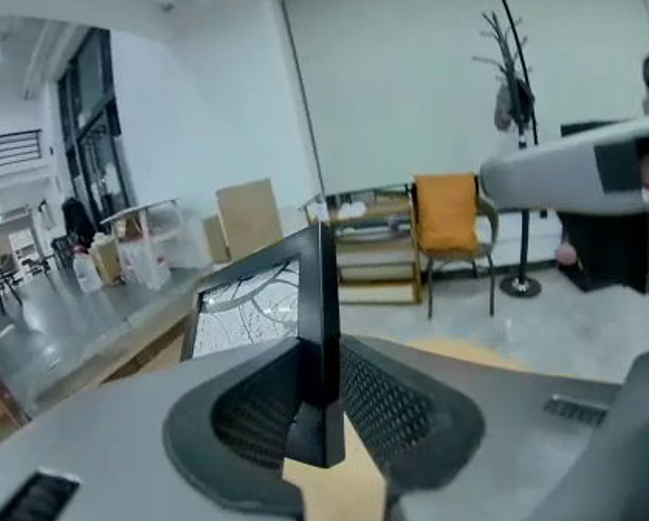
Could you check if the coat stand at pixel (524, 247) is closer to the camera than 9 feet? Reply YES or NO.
YES
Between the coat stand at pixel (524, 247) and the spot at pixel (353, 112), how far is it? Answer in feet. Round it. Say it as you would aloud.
Five feet
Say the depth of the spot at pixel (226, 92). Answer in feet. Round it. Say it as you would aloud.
Five feet
